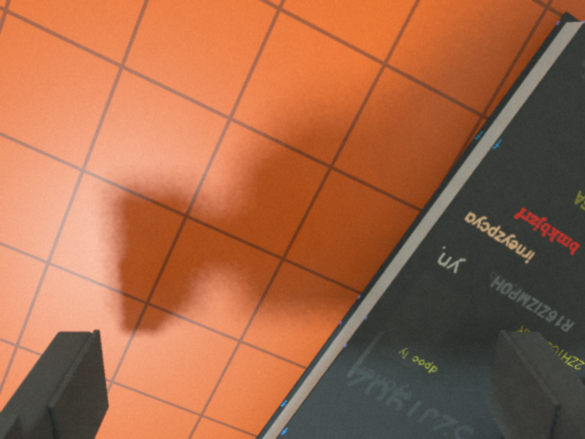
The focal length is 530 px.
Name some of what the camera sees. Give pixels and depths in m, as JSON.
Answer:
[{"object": "book", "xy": [467, 276], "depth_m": 0.136}]

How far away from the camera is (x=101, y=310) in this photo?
151 mm

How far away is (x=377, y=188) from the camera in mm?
141

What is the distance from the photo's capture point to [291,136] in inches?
5.37

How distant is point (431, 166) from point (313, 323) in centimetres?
5.5

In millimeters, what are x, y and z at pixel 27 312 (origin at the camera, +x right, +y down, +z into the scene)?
(-75, 26, 151)

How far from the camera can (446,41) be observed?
130mm

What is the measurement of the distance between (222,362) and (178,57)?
0.284 ft

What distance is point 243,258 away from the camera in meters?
0.147

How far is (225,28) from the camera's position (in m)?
0.128

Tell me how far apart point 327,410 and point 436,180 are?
2.75 inches

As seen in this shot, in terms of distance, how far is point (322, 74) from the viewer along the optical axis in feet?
0.432

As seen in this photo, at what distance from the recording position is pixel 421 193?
14.2cm

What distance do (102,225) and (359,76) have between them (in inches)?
3.07

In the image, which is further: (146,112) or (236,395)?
(236,395)

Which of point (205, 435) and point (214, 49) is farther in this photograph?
point (205, 435)

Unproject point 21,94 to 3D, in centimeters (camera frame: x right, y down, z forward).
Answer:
(-6.7, -3.1, 13.1)
